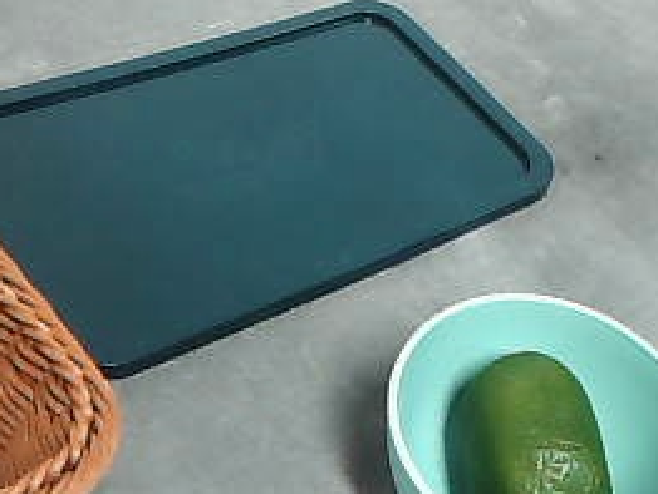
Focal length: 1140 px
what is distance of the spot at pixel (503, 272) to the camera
In this image, the depth of the spot at pixel (503, 272) is roughly 522 millimetres.
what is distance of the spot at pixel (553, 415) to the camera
In this image, the depth of the spot at pixel (553, 415) is roughly 409 millimetres.
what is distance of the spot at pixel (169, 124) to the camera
In this image, the depth of the spot at pixel (169, 124) is roughly 546 millimetres.
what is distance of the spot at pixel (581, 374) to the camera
In this image, the depth of the spot at pixel (581, 374) is roughly 446 millimetres.
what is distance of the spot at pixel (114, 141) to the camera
In this image, the depth of the spot at pixel (114, 141) is roughly 531 millimetres.
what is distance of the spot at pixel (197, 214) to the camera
In this image, the depth of the spot at pixel (197, 214) is roughly 509 millimetres.
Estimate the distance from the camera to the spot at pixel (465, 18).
In this image, the depth of the spot at pixel (465, 18) is roughly 655 millimetres.
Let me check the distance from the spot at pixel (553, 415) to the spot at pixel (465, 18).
The straight-line distance between the spot at pixel (553, 415) and the spot at pixel (465, 18) is 313 millimetres.
